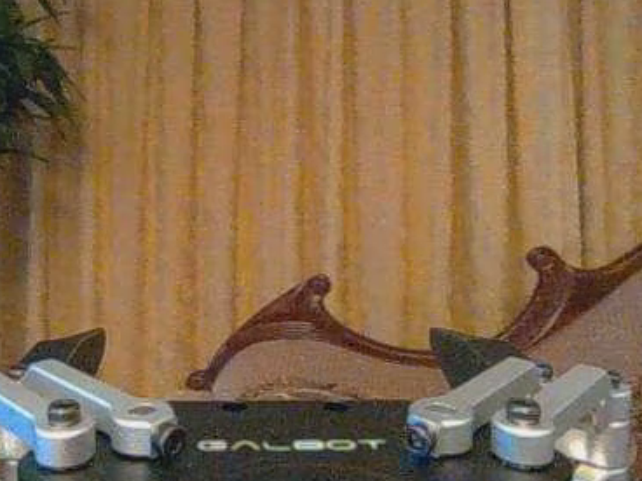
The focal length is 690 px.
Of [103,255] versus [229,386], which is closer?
[229,386]

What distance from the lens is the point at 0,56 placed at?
166.9 cm

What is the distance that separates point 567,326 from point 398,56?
100.1 cm

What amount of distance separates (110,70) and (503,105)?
4.328ft

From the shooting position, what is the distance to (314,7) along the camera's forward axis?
7.411 feet

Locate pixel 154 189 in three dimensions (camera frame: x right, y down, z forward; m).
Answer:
(-0.578, -0.178, 2.328)

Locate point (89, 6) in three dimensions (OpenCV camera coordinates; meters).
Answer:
(-0.818, -0.833, 2.302)

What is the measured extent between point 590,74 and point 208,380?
1.515 meters

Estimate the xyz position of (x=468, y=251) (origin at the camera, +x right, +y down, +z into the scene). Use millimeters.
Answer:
(459, 31, 2257)

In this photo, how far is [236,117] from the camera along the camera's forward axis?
2299mm

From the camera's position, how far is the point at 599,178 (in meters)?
2.262

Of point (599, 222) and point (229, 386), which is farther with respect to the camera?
point (599, 222)

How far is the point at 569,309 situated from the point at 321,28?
116.2 centimetres

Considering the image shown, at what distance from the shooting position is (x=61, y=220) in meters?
2.328

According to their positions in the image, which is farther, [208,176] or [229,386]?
[208,176]

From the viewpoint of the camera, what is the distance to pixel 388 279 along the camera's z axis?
7.484 feet

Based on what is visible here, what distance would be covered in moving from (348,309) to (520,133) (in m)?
0.777

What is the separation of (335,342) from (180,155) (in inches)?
36.53

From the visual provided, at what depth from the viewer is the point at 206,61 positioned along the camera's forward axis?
7.523 ft

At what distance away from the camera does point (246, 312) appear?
2.321 metres

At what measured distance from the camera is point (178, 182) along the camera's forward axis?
232.5 centimetres
